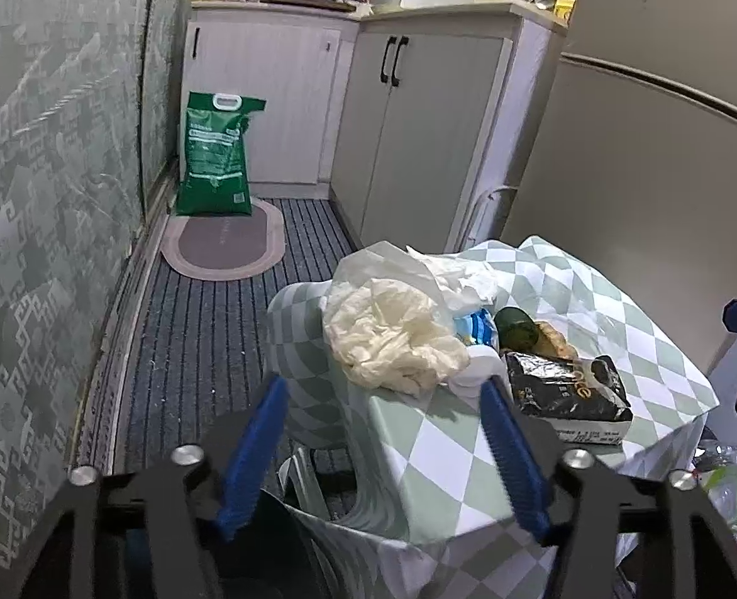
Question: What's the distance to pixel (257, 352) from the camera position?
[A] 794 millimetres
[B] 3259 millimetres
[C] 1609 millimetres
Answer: [A]

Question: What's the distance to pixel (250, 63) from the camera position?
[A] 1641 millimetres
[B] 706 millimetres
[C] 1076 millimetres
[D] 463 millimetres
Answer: [C]

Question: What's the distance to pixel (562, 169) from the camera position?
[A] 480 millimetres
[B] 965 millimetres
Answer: [A]

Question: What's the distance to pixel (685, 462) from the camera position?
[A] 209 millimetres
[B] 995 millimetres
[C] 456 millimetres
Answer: [A]

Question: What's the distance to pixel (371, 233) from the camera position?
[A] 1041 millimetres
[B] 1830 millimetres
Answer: [A]

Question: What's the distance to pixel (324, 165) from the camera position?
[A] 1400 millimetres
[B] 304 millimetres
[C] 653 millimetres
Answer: [A]

